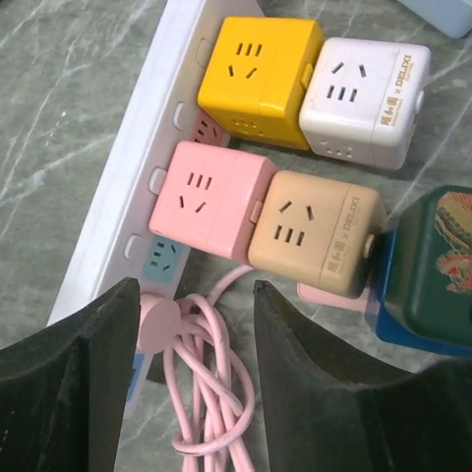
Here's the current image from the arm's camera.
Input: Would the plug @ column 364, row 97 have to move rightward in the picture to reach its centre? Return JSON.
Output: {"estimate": "no"}
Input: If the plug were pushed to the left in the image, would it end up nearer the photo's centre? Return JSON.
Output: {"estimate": "yes"}
